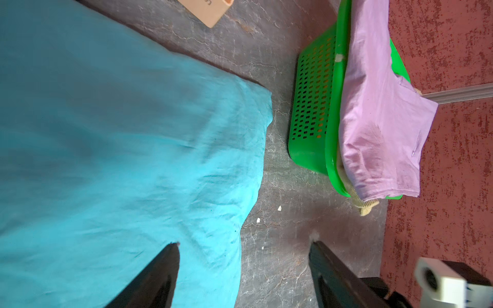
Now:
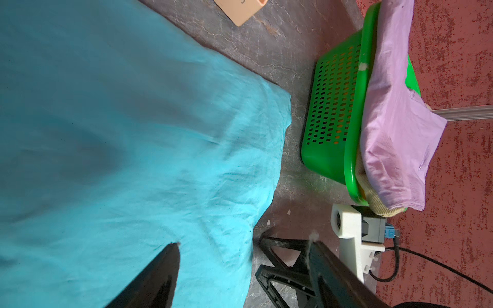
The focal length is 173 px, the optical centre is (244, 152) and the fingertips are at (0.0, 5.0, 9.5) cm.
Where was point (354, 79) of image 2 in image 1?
[332, 71]
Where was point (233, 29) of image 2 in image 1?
[206, 30]
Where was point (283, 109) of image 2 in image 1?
[263, 107]
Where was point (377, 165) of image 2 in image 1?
[354, 158]
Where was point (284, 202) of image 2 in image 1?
[274, 198]
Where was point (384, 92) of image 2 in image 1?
[359, 82]
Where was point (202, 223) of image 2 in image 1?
[184, 227]
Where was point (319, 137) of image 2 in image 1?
[303, 132]
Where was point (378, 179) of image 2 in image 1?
[354, 172]
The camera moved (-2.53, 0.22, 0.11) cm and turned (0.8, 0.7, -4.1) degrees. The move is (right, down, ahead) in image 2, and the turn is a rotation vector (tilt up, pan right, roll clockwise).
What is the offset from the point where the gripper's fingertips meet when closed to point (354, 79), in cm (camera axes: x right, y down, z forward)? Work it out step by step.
Match in image 1: (332, 71)
Lens distortion: small
Without the rotation = (332, 71) rotated by (-0.8, -0.7, 4.1) degrees = (334, 81)
Parallax in x = 334 − 354 = -20 px
Pixels from centre = 334 − 244 = 90 px
Depth = (focal length × move right − pixels from centre × move ahead) / parallax = (173 × (-2.53) − 90 × 0.11) / (-20) = (-437.69 − 9.9) / (-20) = -447.59 / (-20) = 22.4 cm
Right of the camera ≈ 14.2 cm
Down from the camera ≈ -8.8 cm
Offset = (right, down, depth) − fingertips = (14.2, -8.8, 22.4) − (0.0, 5.0, 9.5) = (14.2, -13.8, 12.9) cm
Between the fingers? no
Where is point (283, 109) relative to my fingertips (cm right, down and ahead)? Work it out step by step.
Match in image 1: (263, 107)
Lens distortion: small
Without the rotation = (263, 107) rotated by (-0.8, -0.7, 4.1) degrees = (264, 111)
Parallax in x = 264 − 283 = -19 px
Pixels from centre = 264 − 244 = 20 px
Depth = (focal length × move right − pixels from centre × move ahead) / parallax = (173 × (-2.53) − 20 × 0.11) / (-19) = (-437.69 − 2.2) / (-19) = -439.89 / (-19) = 23.2 cm
Right of the camera ≈ 5.2 cm
Down from the camera ≈ -5.4 cm
Offset = (right, down, depth) − fingertips = (5.2, -5.4, 23.2) − (0.0, 5.0, 9.5) = (5.2, -10.4, 13.7) cm
Between the fingers? no
